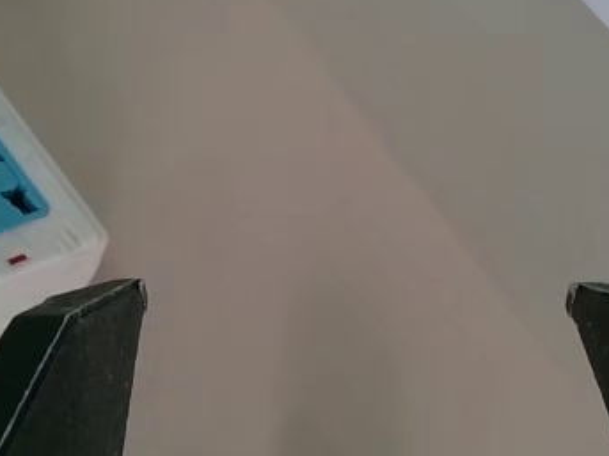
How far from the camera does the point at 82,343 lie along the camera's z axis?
0.08 meters

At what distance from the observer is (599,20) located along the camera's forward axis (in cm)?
56.3

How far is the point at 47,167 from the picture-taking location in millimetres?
220

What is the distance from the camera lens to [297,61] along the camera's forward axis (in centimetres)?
39.9

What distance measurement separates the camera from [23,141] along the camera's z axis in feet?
0.73

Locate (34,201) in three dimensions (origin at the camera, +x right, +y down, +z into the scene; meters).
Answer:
(-0.082, -0.008, 0.211)

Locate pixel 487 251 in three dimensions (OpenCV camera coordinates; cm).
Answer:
(10.1, 1.3, 38.7)

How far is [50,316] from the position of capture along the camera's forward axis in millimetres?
77

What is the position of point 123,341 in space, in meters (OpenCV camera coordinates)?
(-0.025, 0.016, 0.096)

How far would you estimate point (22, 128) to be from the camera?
0.22m

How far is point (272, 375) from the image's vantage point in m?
0.27

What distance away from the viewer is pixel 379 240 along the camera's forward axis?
1.146 feet

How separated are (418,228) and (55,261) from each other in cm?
21.2
